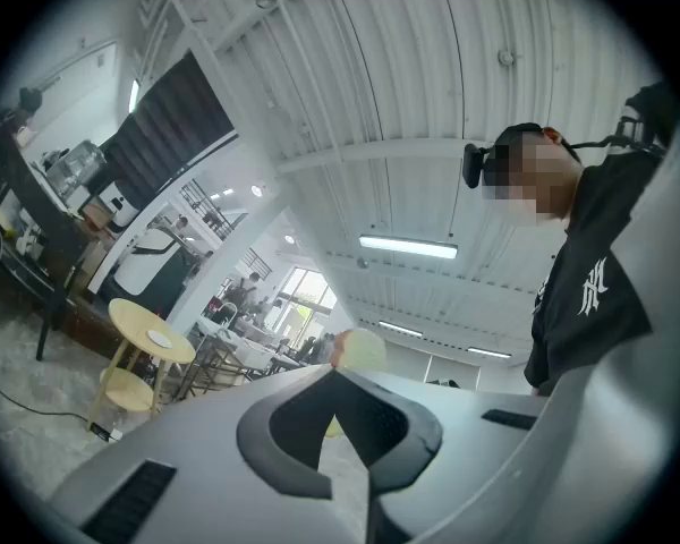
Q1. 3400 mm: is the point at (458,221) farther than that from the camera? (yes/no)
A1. No.

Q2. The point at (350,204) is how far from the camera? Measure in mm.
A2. 2054 mm.

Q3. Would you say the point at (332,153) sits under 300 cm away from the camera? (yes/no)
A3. Yes.

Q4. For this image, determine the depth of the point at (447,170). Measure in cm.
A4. 131.9 cm.

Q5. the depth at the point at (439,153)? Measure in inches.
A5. 44.9 in.

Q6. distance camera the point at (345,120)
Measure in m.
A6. 1.327 m.

